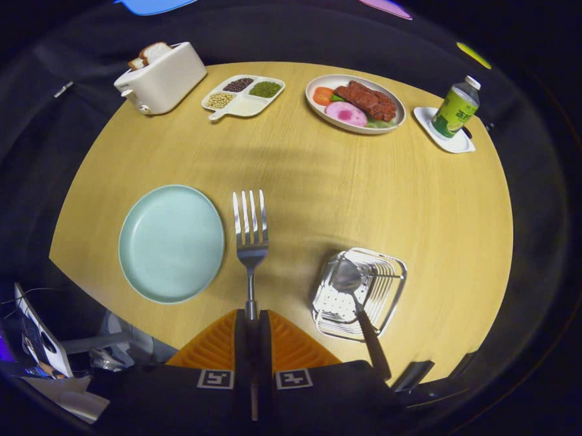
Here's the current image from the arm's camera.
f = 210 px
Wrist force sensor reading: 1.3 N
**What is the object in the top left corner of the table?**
A white toaster with bread

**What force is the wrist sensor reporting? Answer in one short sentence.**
The wrist sensor reports a force of 1.3 N.

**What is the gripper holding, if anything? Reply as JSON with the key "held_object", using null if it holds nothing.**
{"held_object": "fork"}

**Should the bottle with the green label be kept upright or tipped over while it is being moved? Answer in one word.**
Upright

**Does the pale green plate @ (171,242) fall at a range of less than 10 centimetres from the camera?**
No

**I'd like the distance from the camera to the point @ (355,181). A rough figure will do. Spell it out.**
Thirty-three centimetres

